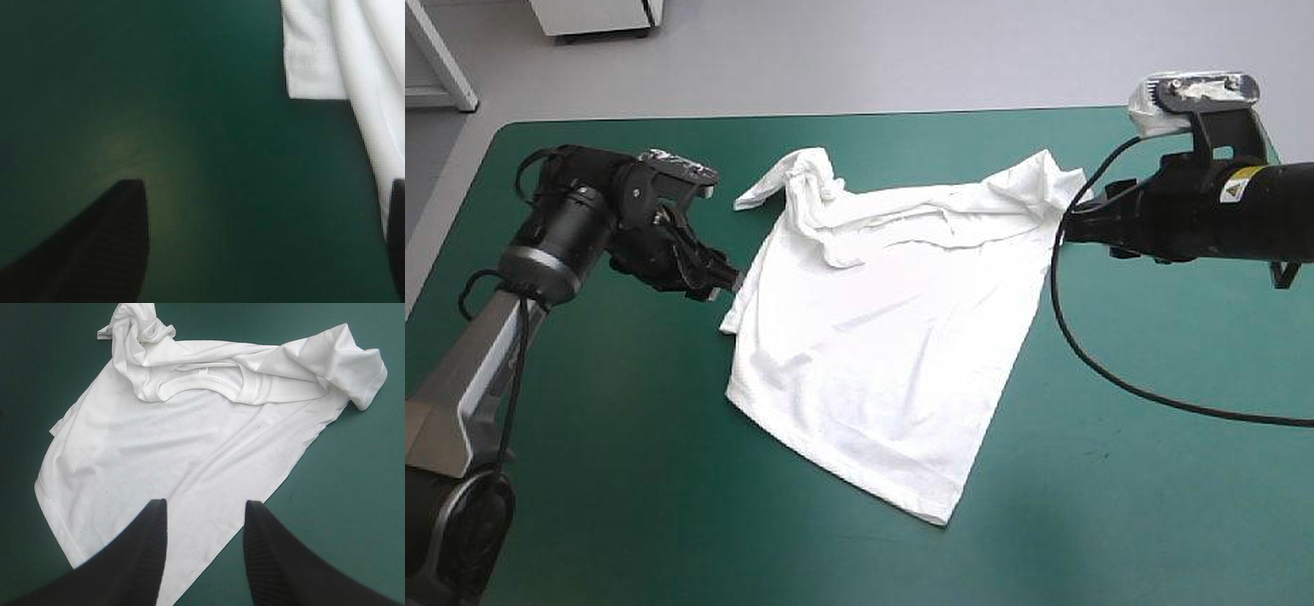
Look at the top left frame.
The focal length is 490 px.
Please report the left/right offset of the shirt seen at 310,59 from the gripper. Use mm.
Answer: Right: 21 mm
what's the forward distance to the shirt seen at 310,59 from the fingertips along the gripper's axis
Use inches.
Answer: ~5.0 in
